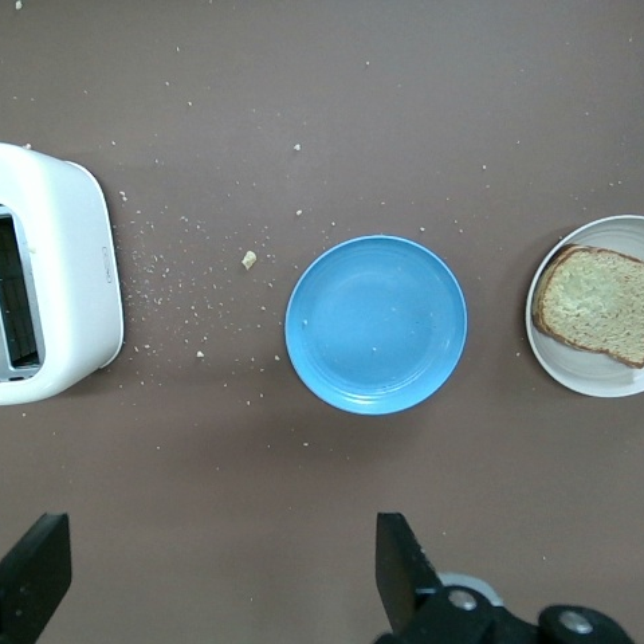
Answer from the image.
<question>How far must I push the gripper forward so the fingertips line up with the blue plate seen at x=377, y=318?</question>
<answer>Approximately 0.419 m</answer>
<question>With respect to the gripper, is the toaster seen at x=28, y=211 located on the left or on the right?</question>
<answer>Left</answer>
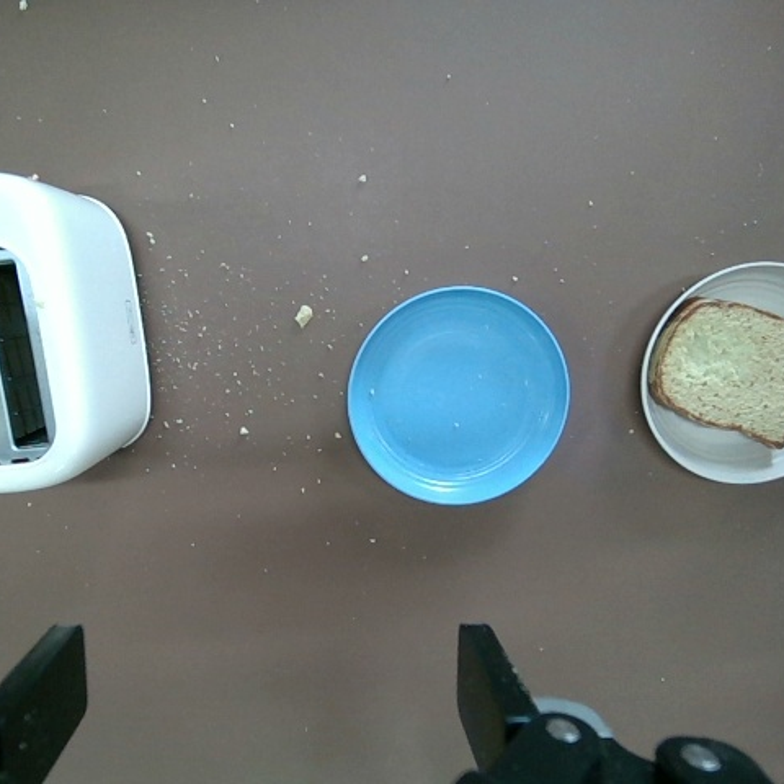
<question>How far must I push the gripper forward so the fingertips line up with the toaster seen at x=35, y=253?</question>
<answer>Approximately 0.265 m</answer>
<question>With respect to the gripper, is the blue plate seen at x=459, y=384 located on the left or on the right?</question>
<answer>Right</answer>
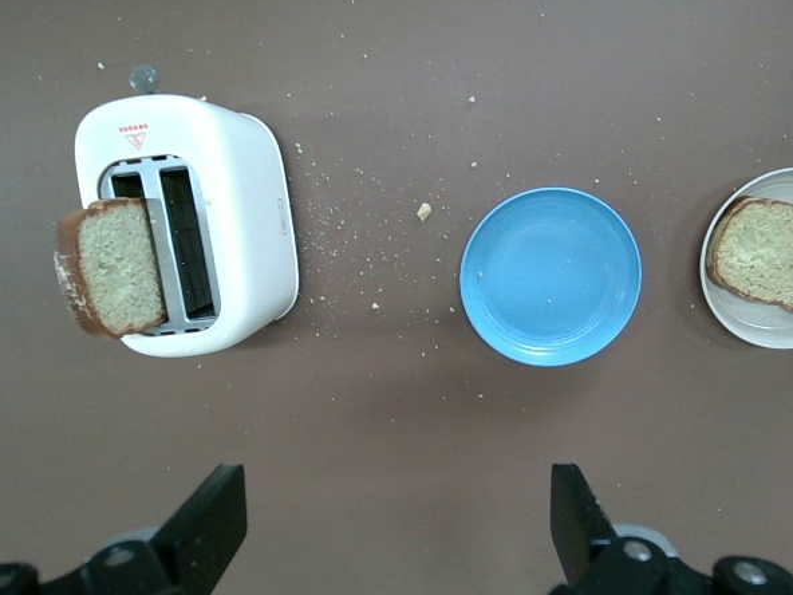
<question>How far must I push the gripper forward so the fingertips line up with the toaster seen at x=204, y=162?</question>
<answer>Approximately 0.268 m</answer>
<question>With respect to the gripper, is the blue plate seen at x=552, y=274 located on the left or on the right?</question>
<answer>Right</answer>
